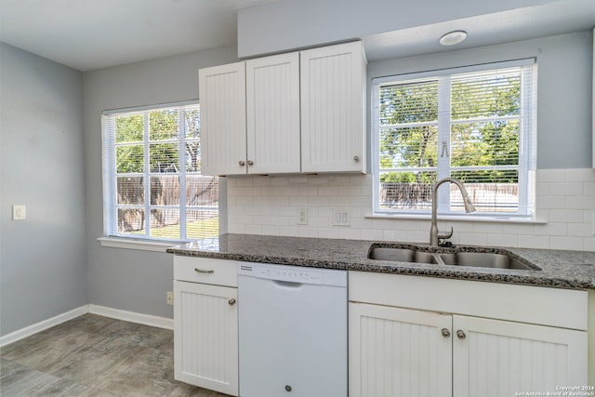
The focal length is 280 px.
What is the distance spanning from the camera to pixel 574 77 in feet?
5.30

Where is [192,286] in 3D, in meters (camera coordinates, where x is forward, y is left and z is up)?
(1.67, 0.63, -0.53)

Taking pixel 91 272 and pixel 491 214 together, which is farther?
pixel 91 272

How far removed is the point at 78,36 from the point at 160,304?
2377 mm

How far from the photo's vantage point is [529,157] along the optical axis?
173 centimetres

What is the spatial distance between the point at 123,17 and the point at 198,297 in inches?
79.4

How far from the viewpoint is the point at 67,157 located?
276cm

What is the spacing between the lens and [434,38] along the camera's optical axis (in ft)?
5.49

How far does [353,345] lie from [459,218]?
1.06m

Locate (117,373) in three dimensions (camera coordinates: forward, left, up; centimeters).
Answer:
(195, 127, -123)

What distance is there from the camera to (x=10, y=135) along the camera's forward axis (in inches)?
91.4

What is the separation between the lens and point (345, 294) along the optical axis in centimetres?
138

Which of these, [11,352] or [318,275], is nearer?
[318,275]

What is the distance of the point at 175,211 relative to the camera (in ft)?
8.66

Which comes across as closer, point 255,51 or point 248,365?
point 248,365

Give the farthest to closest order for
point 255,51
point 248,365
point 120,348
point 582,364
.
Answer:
1. point 120,348
2. point 255,51
3. point 248,365
4. point 582,364

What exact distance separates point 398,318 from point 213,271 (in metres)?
1.03

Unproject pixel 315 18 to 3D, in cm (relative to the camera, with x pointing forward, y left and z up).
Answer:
(174, -11, 113)

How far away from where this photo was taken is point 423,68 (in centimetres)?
188

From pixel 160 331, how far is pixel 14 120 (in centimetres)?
221

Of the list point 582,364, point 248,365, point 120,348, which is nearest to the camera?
point 582,364

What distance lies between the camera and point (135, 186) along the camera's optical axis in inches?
110

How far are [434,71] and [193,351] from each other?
2375 millimetres
